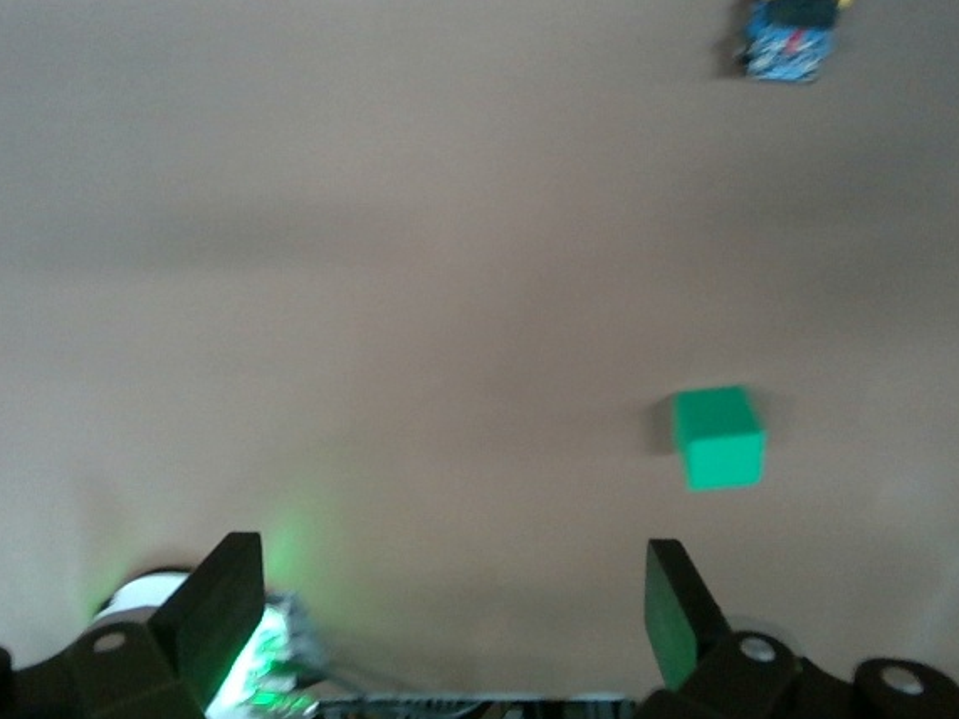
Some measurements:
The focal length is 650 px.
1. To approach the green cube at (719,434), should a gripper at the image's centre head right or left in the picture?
Right.
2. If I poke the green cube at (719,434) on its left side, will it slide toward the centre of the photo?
No.
